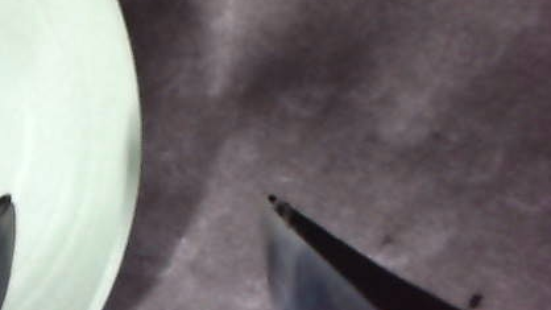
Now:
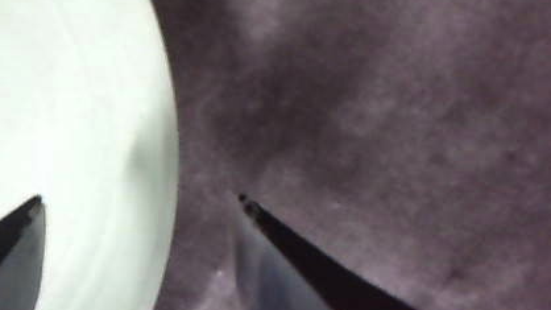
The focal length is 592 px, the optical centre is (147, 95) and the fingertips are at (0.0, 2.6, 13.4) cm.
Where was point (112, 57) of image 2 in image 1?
[86, 48]
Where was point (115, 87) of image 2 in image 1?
[89, 76]
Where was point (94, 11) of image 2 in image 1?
[70, 6]
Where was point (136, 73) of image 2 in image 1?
[107, 64]
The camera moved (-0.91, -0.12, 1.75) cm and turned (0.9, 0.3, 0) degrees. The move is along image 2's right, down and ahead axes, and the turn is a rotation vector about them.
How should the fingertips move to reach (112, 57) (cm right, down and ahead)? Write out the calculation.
Same point in image 1: (86, 48)
Lens distortion: small
Without the rotation = (86, 48) rotated by (-0.9, -0.3, 0) degrees = (83, 57)
Parallax in x = 83 - 112 = -29 px
Pixels from centre = 83 - 147 = -64 px
Depth = (focal length * move right - pixels from centre * move ahead) / parallax = (592 * (-0.91) - (-64) * 1.75) / (-29) = (-538.72 - (-112)) / (-29) = -426.72 / (-29) = 14.7 cm
Right of the camera = (x - centre x) * depth / focal length = (112 - 147) * 14.7 / 592 = -0.9 cm
Down from the camera = (y - centre y) * depth / focal length = (57 - 95) * 14.7 / 592 = -0.9 cm
Offset = (right, down, depth) - fingertips = (-0.9, -0.9, 14.7) - (0.0, 2.6, 13.4) = (-0.9, -3.5, 1.3) cm
If I closed now, would that point be between the fingertips? no
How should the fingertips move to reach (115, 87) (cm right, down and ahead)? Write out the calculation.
Same point in image 1: (89, 76)
Lens distortion: small
Without the rotation = (89, 76) rotated by (-0.9, -0.3, 0) degrees = (86, 85)
Parallax in x = 86 - 115 = -29 px
Pixels from centre = 86 - 147 = -61 px
Depth = (focal length * move right - pixels from centre * move ahead) / parallax = (592 * (-0.91) - (-61) * 1.75) / (-29) = (-538.72 - (-106.75)) / (-29) = -431.97 / (-29) = 14.9 cm
Right of the camera = (x - centre x) * depth / focal length = (115 - 147) * 14.9 / 592 = -0.8 cm
Down from the camera = (y - centre y) * depth / focal length = (87 - 95) * 14.9 / 592 = -0.2 cm
Offset = (right, down, depth) - fingertips = (-0.8, -0.2, 14.9) - (0.0, 2.6, 13.4) = (-0.8, -2.8, 1.5) cm
If I closed now, would that point be between the fingertips? no
